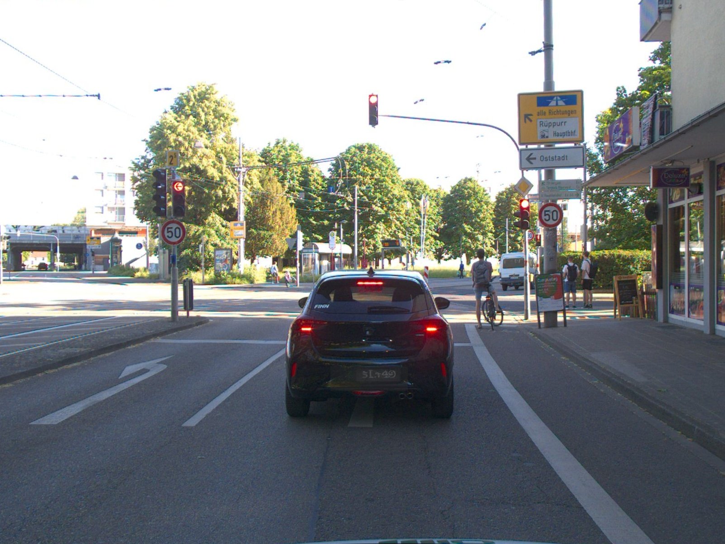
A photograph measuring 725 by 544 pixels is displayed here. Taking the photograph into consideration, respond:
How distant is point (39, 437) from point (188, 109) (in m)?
56.1

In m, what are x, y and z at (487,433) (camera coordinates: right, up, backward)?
(1.17, -1.43, -6.76)

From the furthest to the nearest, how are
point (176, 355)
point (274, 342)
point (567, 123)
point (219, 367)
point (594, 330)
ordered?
point (567, 123) → point (594, 330) → point (274, 342) → point (176, 355) → point (219, 367)

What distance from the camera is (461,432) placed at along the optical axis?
6795 millimetres

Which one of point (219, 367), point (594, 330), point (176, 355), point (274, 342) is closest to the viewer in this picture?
point (219, 367)

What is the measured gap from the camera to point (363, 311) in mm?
6968

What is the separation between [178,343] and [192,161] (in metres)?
44.9

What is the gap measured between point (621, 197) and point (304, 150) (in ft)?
145

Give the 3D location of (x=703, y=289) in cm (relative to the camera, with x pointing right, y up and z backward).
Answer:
(675, -33, -1419)

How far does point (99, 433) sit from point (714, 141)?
32.9 feet

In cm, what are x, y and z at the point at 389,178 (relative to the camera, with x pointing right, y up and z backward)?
(273, 915, -7525)

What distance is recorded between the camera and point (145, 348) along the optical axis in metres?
13.2

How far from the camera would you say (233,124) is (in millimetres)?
59244

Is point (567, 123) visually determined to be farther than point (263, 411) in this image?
Yes

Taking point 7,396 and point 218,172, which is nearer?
point 7,396

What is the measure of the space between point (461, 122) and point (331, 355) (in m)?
14.7

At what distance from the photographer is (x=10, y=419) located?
726cm

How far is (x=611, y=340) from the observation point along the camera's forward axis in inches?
517

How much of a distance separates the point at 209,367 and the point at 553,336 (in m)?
7.06

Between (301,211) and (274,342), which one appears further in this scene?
(301,211)

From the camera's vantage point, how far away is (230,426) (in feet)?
22.9

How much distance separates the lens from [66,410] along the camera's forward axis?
7.65 meters

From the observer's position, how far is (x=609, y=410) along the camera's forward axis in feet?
25.0
